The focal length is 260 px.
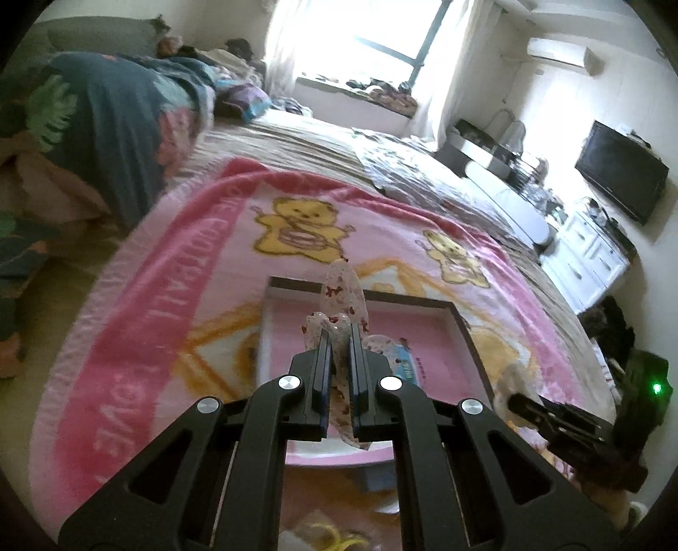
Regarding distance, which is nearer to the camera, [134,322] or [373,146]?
[134,322]

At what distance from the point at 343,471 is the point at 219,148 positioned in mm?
845

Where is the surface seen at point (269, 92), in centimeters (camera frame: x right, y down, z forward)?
(-64.1, -165.8, 196.8)

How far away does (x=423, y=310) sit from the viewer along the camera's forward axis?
0.41m

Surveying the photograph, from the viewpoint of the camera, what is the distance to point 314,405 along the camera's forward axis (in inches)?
2.82

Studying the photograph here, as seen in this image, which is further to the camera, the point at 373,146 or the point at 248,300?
the point at 373,146

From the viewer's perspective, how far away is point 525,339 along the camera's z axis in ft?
1.51

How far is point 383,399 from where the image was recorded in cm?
7.4

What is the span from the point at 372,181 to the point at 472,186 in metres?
1.67

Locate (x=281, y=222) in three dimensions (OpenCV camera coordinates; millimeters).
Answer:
(-110, -92, 486)

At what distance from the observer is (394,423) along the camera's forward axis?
66 mm

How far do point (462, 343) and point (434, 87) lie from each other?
113.83 inches

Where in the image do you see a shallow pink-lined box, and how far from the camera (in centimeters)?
[445,346], 37.9 centimeters

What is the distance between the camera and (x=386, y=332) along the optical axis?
0.36 metres

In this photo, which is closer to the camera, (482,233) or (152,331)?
(152,331)

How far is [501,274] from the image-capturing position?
639mm

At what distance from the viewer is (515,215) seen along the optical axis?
1.61 metres

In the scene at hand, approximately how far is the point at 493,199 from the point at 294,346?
2120 mm
